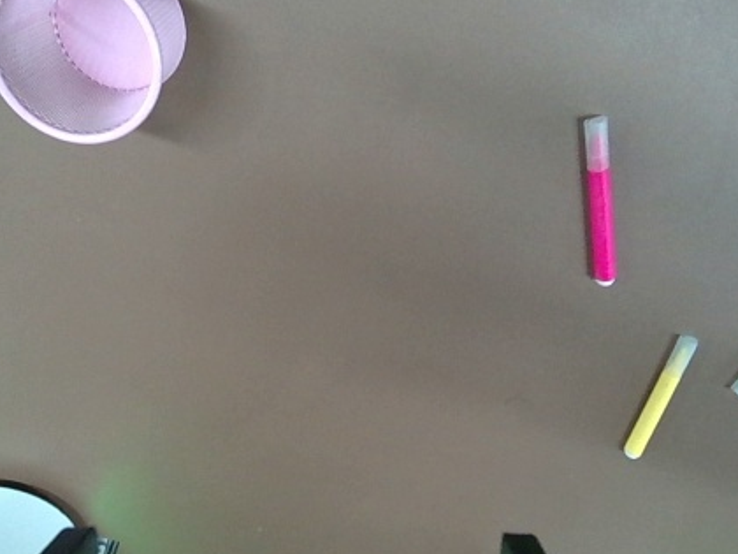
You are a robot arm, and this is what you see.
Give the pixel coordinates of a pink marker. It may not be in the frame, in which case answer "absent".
column 596, row 203

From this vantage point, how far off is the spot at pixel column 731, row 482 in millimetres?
About 663 millimetres

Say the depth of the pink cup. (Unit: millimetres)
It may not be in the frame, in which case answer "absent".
About 432 millimetres

